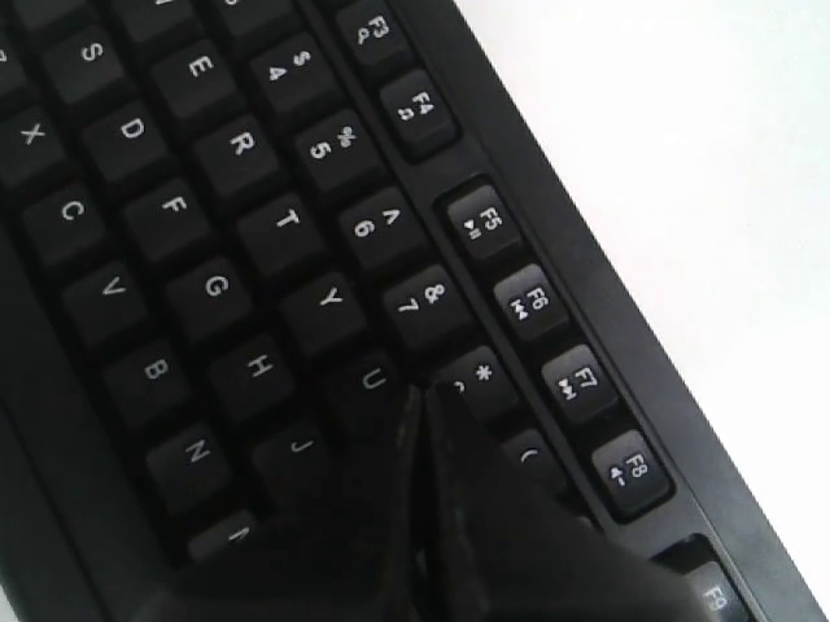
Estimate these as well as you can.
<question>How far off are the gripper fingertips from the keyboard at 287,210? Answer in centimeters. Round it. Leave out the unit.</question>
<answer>6</answer>
